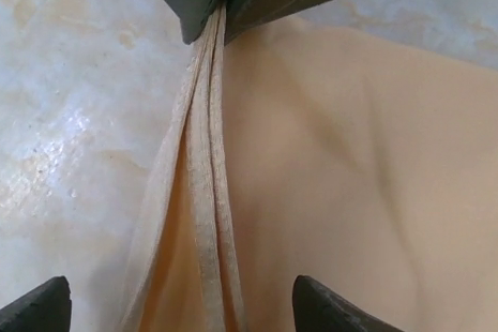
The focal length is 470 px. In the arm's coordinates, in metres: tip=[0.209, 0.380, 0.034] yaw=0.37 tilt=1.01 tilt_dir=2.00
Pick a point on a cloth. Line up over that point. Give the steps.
Cloth: at (438, 180)
Spot straight below the gripper: (186, 287)
Gap right in the image: about 0.089 m
Gap up in the image: about 0.038 m
Image right, in the arm's axes = (cos(yaw), sin(yaw)) = (cos(0.37), sin(0.37)) = (0.932, 0.362)
Image up, in the arm's axes = (-sin(yaw), cos(yaw)) = (-0.362, 0.932)
Move = gap right * image right + gap up * image up = 0.089 * (0.932, 0.362) + 0.038 * (-0.362, 0.932) = (0.069, 0.068) m
Target = tip + move = (0.209, 0.380) + (0.069, 0.068) = (0.278, 0.448) m
Length of the move = sqrt(0.069^2 + 0.068^2) = 0.097 m
Lined up before the move (within 0.02 m)? 0.097 >= 0.02, so no
